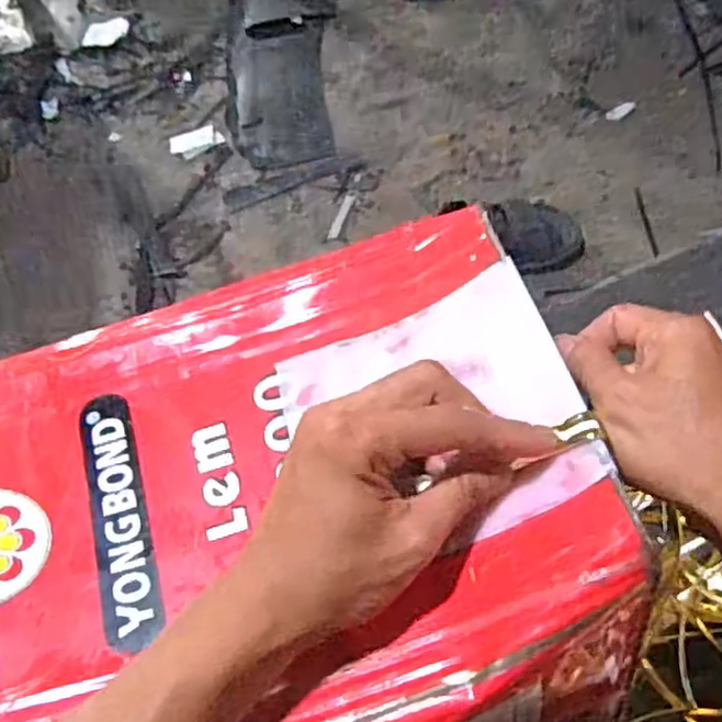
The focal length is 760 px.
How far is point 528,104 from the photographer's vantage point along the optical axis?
1270 mm

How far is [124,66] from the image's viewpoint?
4.979 ft

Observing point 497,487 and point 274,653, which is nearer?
point 274,653

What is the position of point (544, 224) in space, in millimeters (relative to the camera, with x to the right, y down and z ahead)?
(250, -177, 1032)

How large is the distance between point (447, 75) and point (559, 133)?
0.787 feet

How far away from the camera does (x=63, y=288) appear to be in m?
1.18

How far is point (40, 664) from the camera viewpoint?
327mm

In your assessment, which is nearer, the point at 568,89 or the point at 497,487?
the point at 497,487

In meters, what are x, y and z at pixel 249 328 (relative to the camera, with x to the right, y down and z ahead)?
(-0.057, -0.014, 0.422)

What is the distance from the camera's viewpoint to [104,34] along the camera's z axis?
158.6cm

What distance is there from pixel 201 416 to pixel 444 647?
17.6 centimetres

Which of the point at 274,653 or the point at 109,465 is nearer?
the point at 274,653

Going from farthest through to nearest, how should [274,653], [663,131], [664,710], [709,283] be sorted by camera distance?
[663,131] > [709,283] > [664,710] > [274,653]

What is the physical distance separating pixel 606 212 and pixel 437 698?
0.93 meters

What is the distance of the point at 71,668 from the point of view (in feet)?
1.07

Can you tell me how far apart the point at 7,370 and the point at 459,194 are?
850mm

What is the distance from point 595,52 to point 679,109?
192 millimetres

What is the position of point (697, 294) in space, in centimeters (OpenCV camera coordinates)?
(42.3, -8.1, 93.0)

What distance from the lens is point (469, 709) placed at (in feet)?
0.94

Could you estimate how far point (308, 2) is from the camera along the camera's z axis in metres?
1.54

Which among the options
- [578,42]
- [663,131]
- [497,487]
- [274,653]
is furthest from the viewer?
[578,42]

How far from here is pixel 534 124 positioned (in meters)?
1.24

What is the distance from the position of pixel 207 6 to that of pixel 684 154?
945mm
